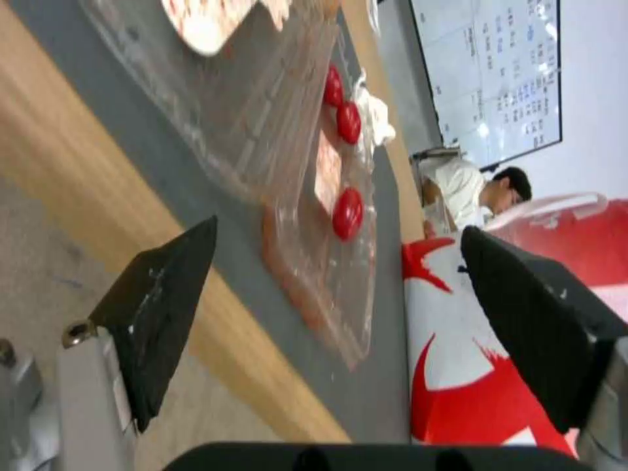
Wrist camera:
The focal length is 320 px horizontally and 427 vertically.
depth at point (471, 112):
309cm
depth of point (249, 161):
17cm
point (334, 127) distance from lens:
28cm
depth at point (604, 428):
7cm
